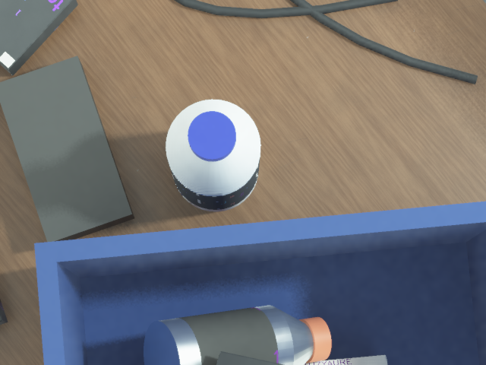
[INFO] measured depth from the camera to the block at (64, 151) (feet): 4.1
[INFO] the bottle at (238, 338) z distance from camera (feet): 3.8
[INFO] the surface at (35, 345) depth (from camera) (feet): 4.2
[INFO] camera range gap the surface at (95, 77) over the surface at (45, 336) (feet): 0.6
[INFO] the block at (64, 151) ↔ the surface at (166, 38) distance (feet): 0.4
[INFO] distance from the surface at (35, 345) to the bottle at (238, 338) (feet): 0.6
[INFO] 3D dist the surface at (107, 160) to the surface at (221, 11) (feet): 0.5
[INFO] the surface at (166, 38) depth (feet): 4.2
